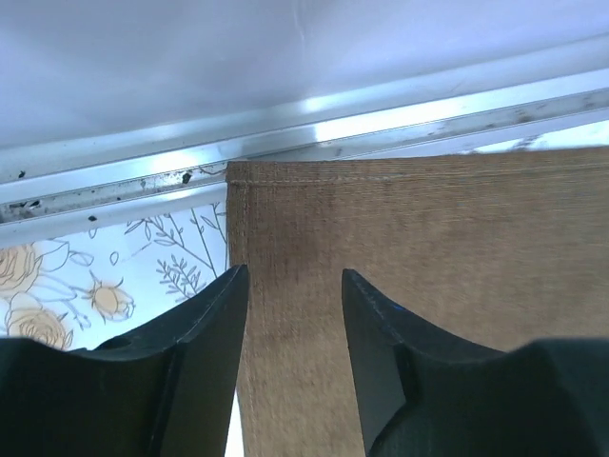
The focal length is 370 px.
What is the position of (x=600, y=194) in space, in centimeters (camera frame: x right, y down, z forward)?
(14.6, -1.8, 17.7)

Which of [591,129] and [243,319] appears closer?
[243,319]

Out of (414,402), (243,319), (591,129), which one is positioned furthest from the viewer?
(591,129)

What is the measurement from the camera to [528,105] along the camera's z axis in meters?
0.18

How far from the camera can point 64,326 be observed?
0.17 m

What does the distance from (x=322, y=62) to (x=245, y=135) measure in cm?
4.8

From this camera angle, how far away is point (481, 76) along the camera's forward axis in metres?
0.18

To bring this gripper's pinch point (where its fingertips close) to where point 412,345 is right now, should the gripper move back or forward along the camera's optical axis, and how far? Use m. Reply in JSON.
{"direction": "back", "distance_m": 0.075}

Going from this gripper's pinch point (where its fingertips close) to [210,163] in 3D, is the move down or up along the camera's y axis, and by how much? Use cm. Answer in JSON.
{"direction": "up", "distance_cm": 5.0}

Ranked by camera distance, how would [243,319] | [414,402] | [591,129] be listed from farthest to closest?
[591,129] > [243,319] > [414,402]

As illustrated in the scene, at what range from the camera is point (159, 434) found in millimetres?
65

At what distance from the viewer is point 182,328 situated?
3.32 inches

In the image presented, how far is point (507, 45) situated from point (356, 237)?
0.12m

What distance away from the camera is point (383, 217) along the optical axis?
17.3 cm

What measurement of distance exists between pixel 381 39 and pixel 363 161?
5.4cm

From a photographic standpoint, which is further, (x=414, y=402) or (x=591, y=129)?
(x=591, y=129)

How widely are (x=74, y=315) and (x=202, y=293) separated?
0.10m

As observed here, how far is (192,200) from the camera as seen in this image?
0.549ft

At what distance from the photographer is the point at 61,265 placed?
0.552 feet

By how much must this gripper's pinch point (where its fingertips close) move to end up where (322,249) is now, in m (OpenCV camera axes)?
(0.013, -0.010, 0.025)

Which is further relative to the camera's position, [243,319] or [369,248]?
[369,248]

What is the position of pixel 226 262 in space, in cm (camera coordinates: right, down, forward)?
(-3.2, 1.4, 17.2)

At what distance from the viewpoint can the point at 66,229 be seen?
166 millimetres

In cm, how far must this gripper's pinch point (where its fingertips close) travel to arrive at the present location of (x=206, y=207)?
5.2

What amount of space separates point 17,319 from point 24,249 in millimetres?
35

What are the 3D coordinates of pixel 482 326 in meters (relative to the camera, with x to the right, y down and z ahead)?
(0.094, 0.048, 0.188)
